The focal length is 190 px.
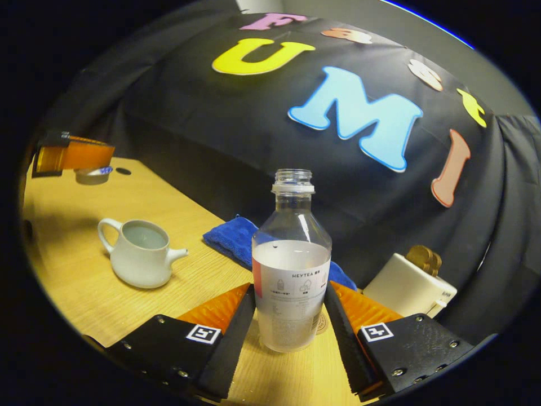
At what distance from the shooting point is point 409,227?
0.38 meters

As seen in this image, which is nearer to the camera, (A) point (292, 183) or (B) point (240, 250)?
(A) point (292, 183)

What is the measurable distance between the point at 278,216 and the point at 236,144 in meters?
0.38

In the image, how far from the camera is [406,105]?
0.35 m

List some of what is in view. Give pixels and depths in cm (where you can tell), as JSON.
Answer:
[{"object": "teapot lid", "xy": [93, 176]}, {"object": "white teapot", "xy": [138, 255], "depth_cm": 12.7}, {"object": "white toaster", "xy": [406, 285], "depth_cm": 22.6}]

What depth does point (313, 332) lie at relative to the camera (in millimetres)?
114

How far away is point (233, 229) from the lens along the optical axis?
15.29 inches

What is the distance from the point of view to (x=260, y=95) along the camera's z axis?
16.07 inches

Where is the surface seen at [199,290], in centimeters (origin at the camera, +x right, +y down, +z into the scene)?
(-10.0, 13.2, 20.2)

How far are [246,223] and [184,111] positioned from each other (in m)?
0.45

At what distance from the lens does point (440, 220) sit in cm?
36.3

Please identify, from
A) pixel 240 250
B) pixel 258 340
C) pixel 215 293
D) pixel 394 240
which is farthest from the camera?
pixel 394 240

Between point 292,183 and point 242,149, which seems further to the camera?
point 242,149

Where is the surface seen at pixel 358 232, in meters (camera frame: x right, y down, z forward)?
(0.220, 0.082, 0.404)

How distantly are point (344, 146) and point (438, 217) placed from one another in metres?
0.39

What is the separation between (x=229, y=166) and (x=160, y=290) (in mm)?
357

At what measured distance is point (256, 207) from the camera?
44.3 centimetres

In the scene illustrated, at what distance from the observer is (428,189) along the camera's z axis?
0.36m
